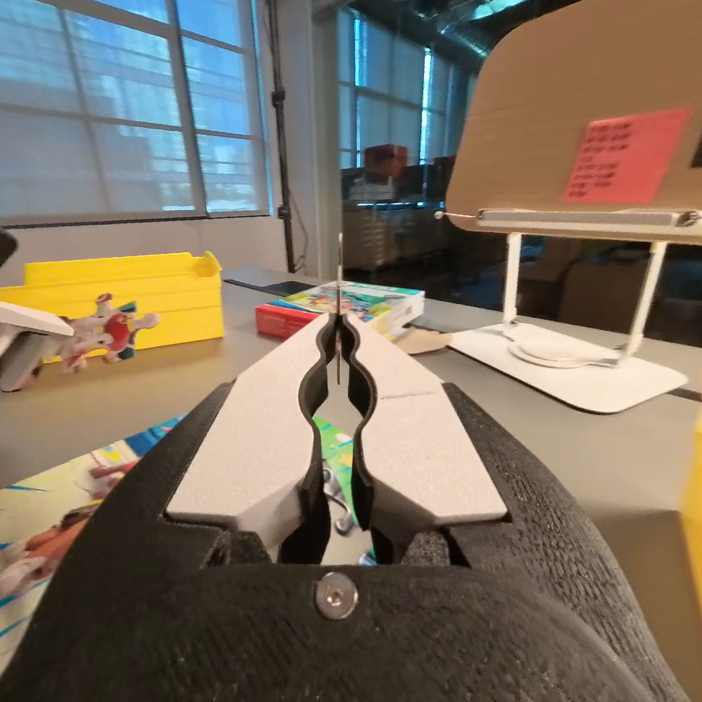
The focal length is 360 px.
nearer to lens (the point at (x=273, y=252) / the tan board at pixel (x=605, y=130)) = tan board at pixel (x=605, y=130)
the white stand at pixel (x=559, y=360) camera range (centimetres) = 42.2
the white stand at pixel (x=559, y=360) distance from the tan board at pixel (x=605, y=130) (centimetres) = 23.8
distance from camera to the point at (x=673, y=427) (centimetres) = 31.6
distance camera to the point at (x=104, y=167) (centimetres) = 258.6
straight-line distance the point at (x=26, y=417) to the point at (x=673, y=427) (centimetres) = 58.7
